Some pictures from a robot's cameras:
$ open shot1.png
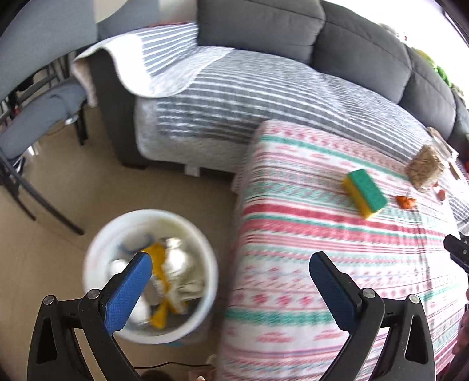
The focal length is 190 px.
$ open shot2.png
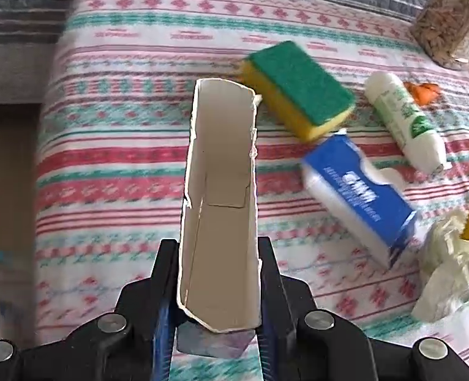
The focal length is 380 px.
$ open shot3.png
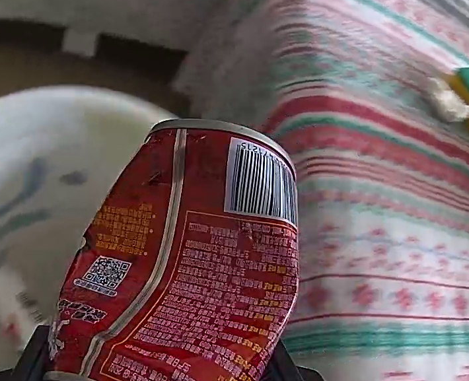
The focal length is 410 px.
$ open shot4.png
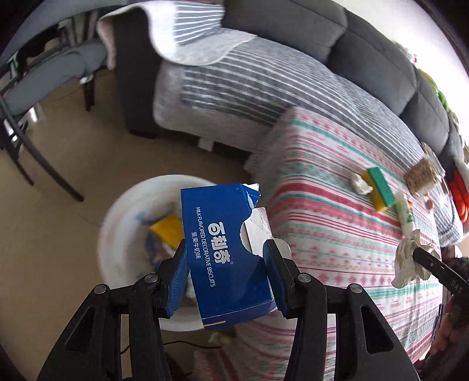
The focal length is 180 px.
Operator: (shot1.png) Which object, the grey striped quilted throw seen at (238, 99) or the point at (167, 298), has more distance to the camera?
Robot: The grey striped quilted throw seen at (238, 99)
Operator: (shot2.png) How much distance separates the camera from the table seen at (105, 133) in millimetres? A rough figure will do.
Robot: About 263 mm
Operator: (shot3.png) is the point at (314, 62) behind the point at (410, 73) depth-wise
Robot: No
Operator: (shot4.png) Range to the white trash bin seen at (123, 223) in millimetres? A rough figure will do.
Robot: About 209 mm
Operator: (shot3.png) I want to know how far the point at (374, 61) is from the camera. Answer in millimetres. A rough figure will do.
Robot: About 316 mm
